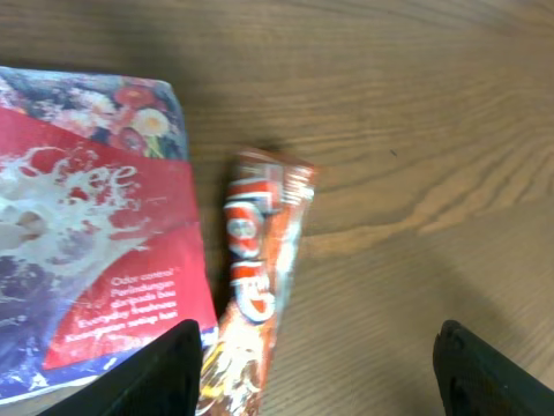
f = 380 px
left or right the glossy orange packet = left
